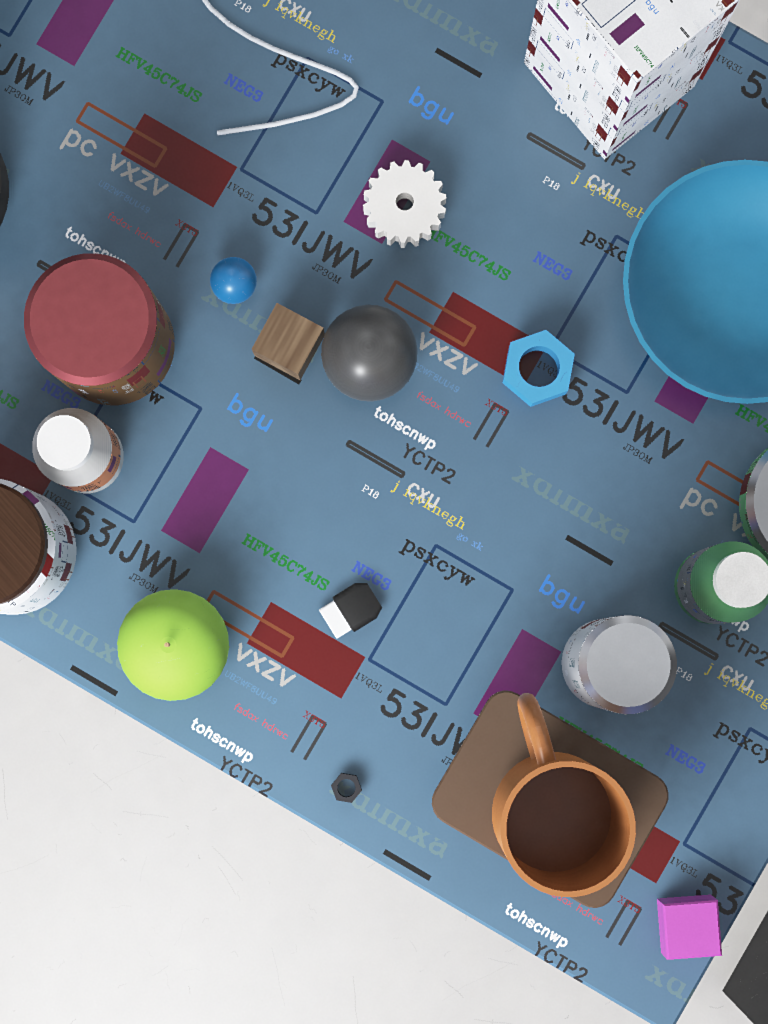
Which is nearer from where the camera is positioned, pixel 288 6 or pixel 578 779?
pixel 578 779

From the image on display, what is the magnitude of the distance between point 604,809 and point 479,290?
0.321 meters

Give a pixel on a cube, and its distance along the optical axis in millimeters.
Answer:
(689,927), 1307 millimeters

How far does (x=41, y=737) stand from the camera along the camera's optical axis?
2201 mm

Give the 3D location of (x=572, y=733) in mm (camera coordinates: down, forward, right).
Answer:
(125, 1274, 106)

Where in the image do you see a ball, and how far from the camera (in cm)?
[369,353], 130.4 cm

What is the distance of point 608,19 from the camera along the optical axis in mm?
1181

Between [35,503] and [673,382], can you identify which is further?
[673,382]

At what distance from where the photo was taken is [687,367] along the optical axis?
134.3 cm

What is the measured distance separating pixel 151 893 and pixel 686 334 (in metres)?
1.044

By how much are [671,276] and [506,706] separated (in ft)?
0.929

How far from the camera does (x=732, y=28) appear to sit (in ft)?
4.499

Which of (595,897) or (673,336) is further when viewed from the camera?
(673,336)

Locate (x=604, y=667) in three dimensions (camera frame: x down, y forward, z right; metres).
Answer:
(0.083, 1.214, 0.118)

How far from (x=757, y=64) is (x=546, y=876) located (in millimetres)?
508

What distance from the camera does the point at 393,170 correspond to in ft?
4.426

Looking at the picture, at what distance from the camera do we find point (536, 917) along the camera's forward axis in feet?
4.394

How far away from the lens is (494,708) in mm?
1275

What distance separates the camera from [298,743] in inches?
53.01
